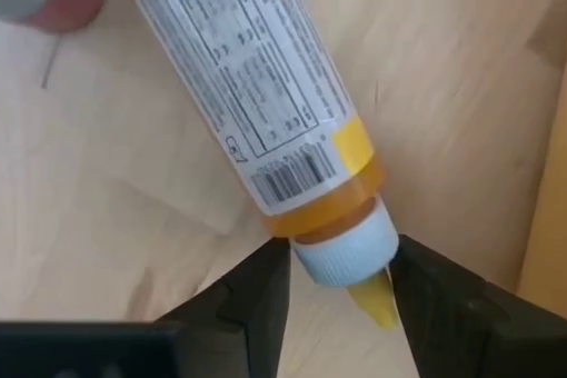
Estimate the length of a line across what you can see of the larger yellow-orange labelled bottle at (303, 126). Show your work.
True size ≈ 3.1 cm
Endpoints: (234, 167), (350, 100)
Apparent size = √((350 − 234)² + (167 − 100)²) = 134 px
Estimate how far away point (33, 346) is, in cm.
3.4
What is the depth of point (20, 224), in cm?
11.5
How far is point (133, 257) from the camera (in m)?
0.119
